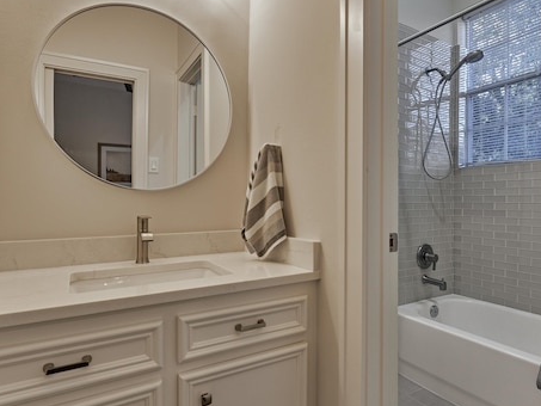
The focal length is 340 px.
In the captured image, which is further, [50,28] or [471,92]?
[471,92]

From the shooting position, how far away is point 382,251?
3.47 ft

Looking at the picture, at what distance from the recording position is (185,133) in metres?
1.64

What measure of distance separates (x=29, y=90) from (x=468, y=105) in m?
2.63

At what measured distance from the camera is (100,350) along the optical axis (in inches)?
35.1

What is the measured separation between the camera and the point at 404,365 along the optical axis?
205cm

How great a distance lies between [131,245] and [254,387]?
78cm

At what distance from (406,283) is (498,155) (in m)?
1.08

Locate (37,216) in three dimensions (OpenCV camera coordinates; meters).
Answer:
(-0.89, 0.05, 1.36)

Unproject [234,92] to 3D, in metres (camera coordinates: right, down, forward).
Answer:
(-0.18, -0.56, 1.77)

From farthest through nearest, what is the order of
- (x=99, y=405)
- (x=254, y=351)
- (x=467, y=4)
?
1. (x=467, y=4)
2. (x=254, y=351)
3. (x=99, y=405)

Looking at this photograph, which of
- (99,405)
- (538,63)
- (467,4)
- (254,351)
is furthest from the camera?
(467,4)

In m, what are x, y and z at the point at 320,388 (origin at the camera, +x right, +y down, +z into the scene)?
(0.18, 0.67, 1.23)

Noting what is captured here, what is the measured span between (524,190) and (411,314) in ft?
3.61

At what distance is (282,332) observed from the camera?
1157 millimetres

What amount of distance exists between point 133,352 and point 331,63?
109 centimetres

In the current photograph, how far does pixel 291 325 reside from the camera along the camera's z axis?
1.18m

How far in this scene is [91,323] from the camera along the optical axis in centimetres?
88

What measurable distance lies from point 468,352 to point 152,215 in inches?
66.1

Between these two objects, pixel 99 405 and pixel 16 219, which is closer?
pixel 99 405

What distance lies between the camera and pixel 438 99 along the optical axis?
2.40 metres

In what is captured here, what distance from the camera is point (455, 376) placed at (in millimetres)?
1734

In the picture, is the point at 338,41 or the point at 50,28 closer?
the point at 338,41
